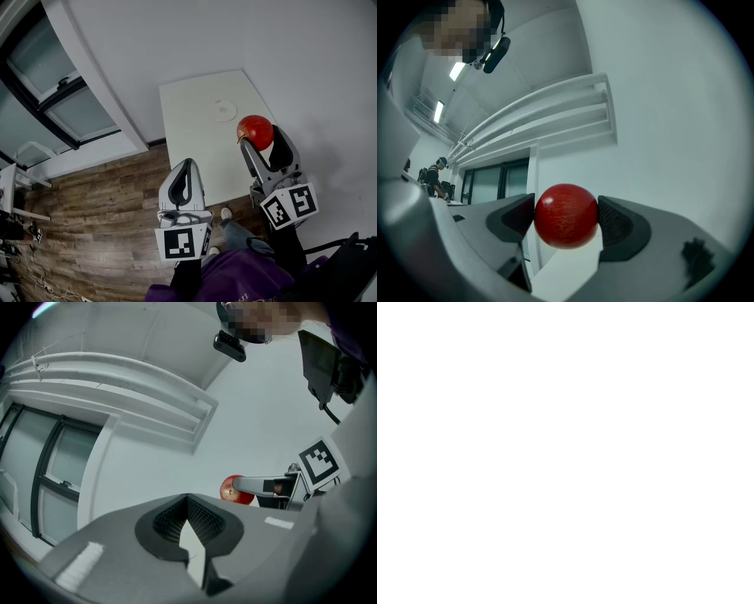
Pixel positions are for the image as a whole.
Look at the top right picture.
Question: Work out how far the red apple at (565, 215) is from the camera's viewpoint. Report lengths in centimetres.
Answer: 7.1 centimetres

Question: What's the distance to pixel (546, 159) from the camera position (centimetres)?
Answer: 106.3 centimetres

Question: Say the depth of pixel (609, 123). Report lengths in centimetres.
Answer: 100.3 centimetres

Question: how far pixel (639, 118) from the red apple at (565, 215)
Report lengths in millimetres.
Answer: 605 millimetres

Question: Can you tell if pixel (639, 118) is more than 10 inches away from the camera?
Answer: yes

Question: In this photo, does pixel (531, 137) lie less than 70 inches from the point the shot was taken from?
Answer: yes

